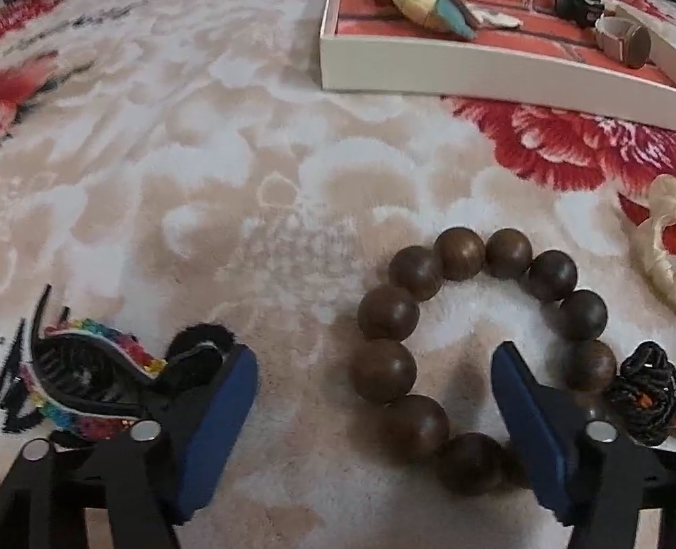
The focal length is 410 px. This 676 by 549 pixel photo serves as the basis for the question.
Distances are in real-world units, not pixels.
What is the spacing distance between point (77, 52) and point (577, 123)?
435mm

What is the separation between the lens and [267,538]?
9.5 cm

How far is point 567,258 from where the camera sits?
0.133 metres

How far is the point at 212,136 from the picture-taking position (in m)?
0.194

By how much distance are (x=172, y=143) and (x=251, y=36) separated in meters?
0.135

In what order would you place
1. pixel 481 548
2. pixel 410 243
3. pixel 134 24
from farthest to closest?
1. pixel 134 24
2. pixel 410 243
3. pixel 481 548

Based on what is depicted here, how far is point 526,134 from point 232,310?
0.176 meters

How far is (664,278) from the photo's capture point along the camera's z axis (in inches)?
5.16

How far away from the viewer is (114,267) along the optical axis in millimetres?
151

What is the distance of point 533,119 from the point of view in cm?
20.7

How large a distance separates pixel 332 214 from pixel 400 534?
0.395 feet

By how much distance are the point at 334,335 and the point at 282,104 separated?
138 mm

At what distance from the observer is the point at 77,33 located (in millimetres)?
344

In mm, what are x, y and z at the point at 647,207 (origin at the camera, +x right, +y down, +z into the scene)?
(161, -33, 167)

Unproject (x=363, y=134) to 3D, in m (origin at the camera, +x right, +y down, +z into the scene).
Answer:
(0.012, -0.069, 0.196)

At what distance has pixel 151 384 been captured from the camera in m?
0.107

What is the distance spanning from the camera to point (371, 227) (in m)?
0.161

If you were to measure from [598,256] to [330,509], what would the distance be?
0.143 m

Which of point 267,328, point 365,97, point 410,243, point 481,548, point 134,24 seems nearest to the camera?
point 481,548

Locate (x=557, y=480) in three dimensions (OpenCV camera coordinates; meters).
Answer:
(0.041, 0.041, 0.064)

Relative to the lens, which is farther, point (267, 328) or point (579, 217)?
point (579, 217)

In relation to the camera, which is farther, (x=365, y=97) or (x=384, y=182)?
(x=365, y=97)

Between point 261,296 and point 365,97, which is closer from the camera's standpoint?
point 261,296
